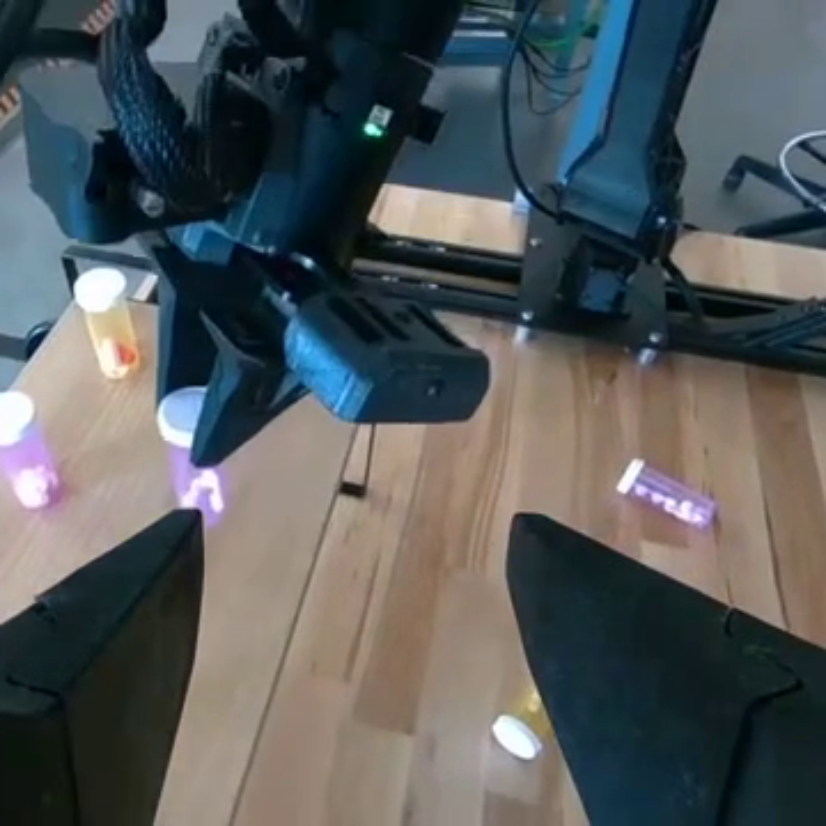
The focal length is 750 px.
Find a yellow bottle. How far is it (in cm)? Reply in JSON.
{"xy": [102, 301], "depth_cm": 38.4}
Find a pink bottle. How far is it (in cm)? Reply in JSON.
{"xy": [5, 423], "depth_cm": 33.1}
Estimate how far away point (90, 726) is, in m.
0.06
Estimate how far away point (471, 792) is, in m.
0.42
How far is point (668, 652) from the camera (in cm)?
6.8
